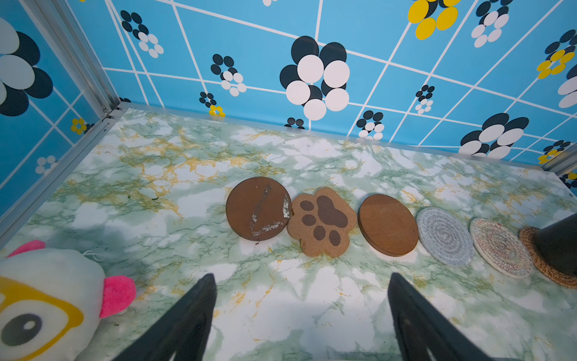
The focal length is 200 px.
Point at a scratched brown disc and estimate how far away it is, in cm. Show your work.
Position in the image: (259, 199)
Endpoints: (226, 215), (291, 202)
Apparent size = sqrt((291 - 226)**2 + (215 - 202)**2) = 66 px
True size ~ 11.2 cm
Distance from the camera = focal length * true size / apparent size = 200 * 11.2 / 66 = 33.9 cm
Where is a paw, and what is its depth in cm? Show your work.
Position in the image: (323, 220)
Endpoints: (315, 256), (329, 188)
Apparent size = sqrt((329 - 315)**2 + (256 - 188)**2) = 69 px
True size ~ 12.6 cm
Distance from the camera = focal length * true size / apparent size = 200 * 12.6 / 69 = 36.5 cm
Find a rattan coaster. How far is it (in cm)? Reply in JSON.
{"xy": [499, 247], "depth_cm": 37.9}
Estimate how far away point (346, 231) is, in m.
0.35
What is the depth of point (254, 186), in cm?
37.5
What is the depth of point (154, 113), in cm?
47.0
